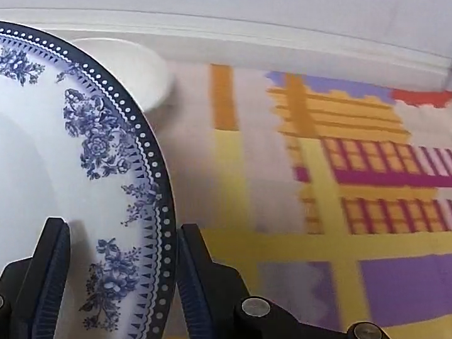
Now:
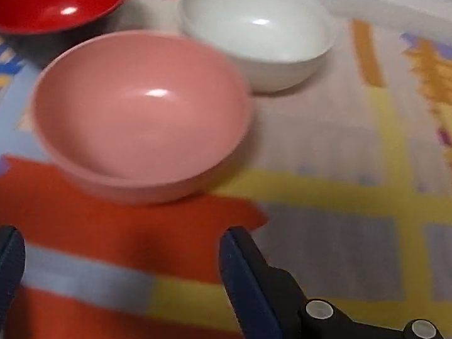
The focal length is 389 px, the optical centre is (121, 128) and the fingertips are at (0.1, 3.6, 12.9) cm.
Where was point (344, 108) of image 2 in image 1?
[185, 156]
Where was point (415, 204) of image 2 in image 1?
[252, 245]
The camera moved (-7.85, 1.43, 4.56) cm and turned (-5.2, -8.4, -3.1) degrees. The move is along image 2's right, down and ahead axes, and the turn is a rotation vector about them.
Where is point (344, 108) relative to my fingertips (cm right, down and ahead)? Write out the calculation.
Match in image 1: (185, 156)
Lens distortion: too large to triangulate
Depth by eye ≈ 28.1 cm
Right of the camera ≈ 18.3 cm
Down from the camera ≈ -1.6 cm
From the fingertips = (right, down, depth) - fingertips = (18.3, -1.6, 28.1) - (0.1, 3.6, 12.9) = (18.2, -5.2, 15.2) cm
Between the fingers? no
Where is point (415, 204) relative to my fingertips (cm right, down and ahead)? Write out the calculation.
Match in image 1: (252, 245)
Lens distortion: too large to triangulate
Depth by eye ≈ 21.5 cm
Right of the camera ≈ 21.0 cm
Down from the camera ≈ 5.5 cm
From the fingertips = (right, down, depth) - fingertips = (21.0, 5.5, 21.5) - (0.1, 3.6, 12.9) = (20.9, 1.9, 8.6) cm
Between the fingers? no
